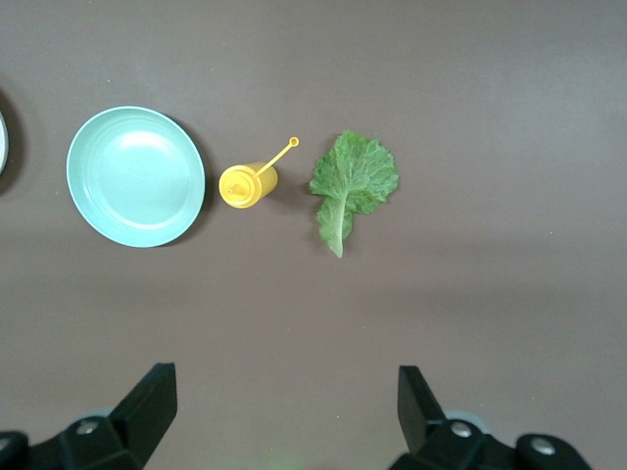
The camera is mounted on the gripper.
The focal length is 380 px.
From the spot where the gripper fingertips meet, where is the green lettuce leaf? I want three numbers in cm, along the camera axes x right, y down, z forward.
6.7, -14.4, 36.7

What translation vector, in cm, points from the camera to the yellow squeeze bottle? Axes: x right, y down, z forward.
-7.5, -5.6, 40.4

